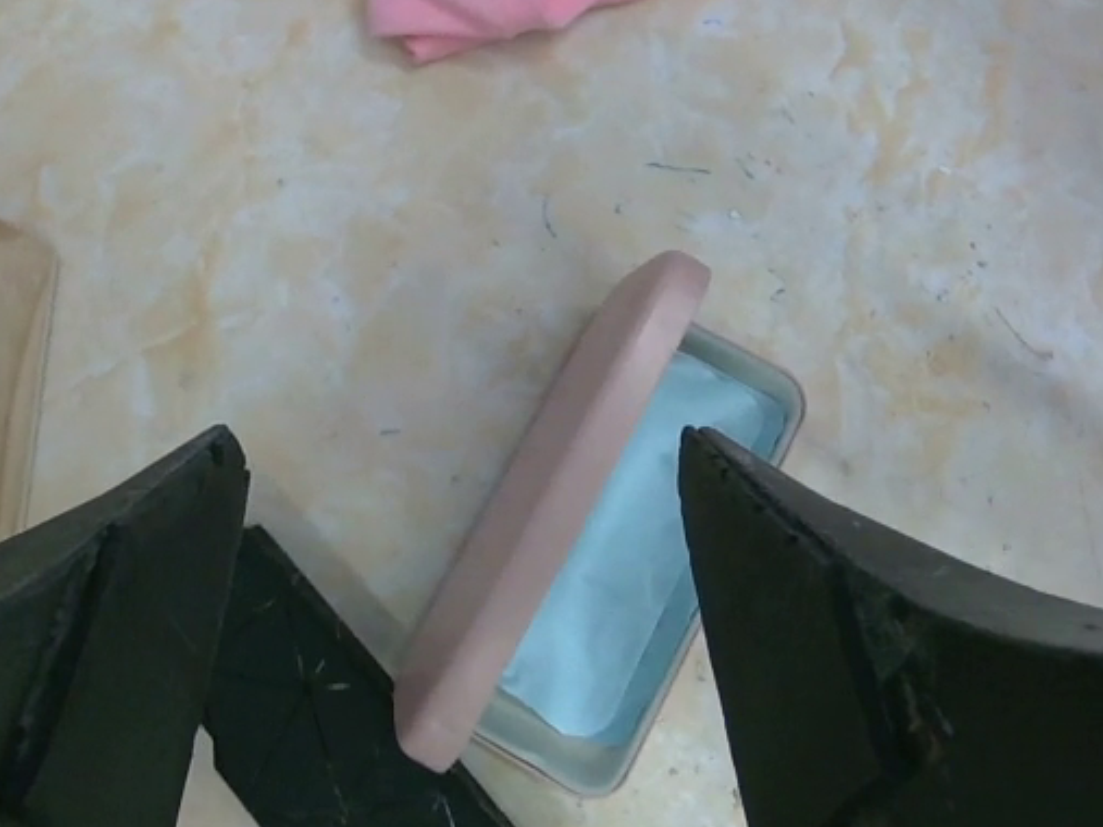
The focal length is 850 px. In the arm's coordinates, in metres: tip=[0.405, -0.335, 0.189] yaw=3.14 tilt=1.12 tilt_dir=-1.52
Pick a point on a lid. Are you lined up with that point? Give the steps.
Lid: pixel (486, 601)
Spot straight below the gripper: (504, 498)
Offset right in the picture ≈ -0.003 m
Offset up in the picture ≈ -0.029 m
Picture right, in the arm's axes = (cos(yaw), sin(yaw)) = (cos(3.14), sin(3.14)) = (-1.000, 0.002)
Picture up, in the arm's axes = (-sin(yaw), cos(yaw)) = (-0.002, -1.000)
Move = offset right × picture right + offset up × picture up = -0.003 × (-1.000, 0.002) + (-0.029) × (-0.002, -1.000) = (0.003, 0.029) m
Goal = tip + move = (0.405, -0.335) + (0.003, 0.029) = (0.408, -0.306) m
Distance to move = √(0.003² + 0.029²) = 0.029 m
Lined up (within 0.02 m)? 0.029 ≥ 0.02, so no
